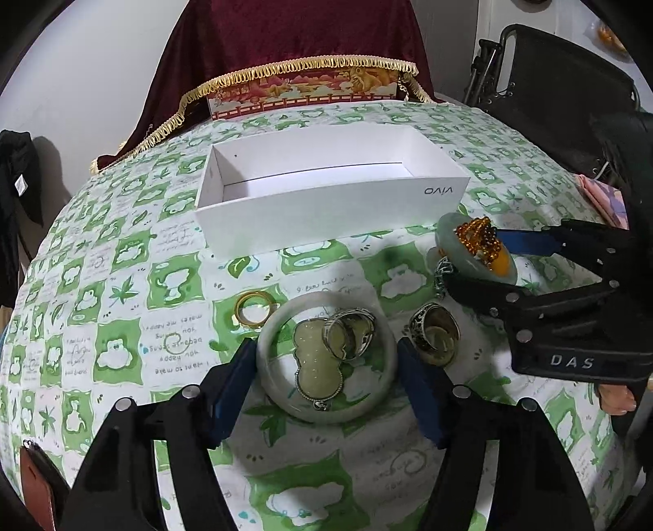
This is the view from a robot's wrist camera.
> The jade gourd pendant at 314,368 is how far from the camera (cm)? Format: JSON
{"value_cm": 11.6}
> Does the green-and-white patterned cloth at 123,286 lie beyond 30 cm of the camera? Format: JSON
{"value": false}
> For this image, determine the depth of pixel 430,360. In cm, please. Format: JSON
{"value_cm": 11.2}
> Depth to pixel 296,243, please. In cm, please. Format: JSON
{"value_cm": 16.5}
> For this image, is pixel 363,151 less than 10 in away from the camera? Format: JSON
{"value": true}
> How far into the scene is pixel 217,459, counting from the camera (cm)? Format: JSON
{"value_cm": 8.6}
